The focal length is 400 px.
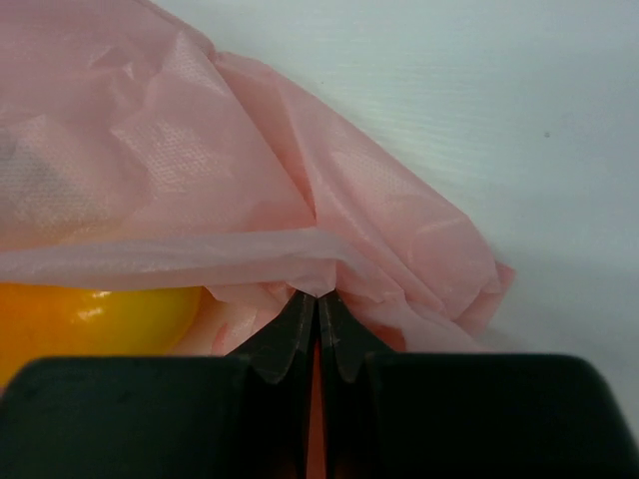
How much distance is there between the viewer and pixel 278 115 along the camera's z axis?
0.17 metres

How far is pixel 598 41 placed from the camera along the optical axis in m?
0.14

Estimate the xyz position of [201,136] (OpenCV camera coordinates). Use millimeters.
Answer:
(-46, -41, 158)

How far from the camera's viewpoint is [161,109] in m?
0.16

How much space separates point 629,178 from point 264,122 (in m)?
0.14

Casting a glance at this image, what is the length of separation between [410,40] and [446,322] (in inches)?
4.46

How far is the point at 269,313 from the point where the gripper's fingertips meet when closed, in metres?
0.02

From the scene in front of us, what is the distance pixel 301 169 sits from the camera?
16.3 centimetres

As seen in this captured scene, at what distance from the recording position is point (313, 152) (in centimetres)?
15.8

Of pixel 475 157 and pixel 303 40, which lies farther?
pixel 303 40

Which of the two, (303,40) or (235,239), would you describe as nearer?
(235,239)

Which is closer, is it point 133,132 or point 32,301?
point 32,301

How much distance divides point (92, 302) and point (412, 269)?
4.45 inches

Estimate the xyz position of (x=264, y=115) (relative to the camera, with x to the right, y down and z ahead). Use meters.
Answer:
(-0.022, -0.053, 0.170)

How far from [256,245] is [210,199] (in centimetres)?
3.3

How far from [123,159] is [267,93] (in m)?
0.07

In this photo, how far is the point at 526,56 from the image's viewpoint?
0.480 ft

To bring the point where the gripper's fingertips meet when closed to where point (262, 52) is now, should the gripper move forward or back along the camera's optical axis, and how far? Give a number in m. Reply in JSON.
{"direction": "forward", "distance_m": 0.030}

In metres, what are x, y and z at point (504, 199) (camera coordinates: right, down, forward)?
(0.068, -0.014, 0.140)

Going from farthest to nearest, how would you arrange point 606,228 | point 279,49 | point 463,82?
point 279,49, point 463,82, point 606,228

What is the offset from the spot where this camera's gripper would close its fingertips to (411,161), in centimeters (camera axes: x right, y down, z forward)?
(3.7, -5.0, 0.3)

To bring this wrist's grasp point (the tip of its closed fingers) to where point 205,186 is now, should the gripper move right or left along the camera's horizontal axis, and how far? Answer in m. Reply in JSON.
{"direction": "left", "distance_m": 0.043}

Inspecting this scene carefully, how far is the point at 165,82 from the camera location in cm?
16.9

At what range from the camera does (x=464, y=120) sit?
0.15 metres

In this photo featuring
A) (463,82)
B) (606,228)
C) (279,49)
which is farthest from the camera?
(279,49)

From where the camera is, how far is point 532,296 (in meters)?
0.13

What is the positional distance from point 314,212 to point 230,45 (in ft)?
0.31
